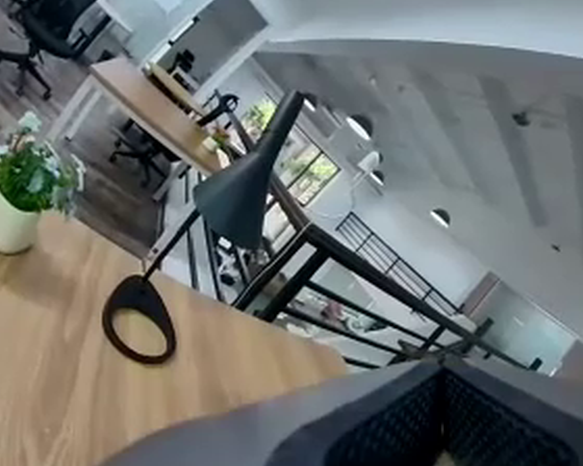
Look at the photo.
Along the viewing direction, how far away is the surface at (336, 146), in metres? 6.772
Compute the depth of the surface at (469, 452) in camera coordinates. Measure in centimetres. 7.3
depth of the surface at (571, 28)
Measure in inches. 30.4
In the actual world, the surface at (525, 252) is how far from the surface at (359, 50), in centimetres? 506.2
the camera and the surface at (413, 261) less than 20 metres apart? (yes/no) Yes
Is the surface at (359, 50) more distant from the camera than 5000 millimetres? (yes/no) No
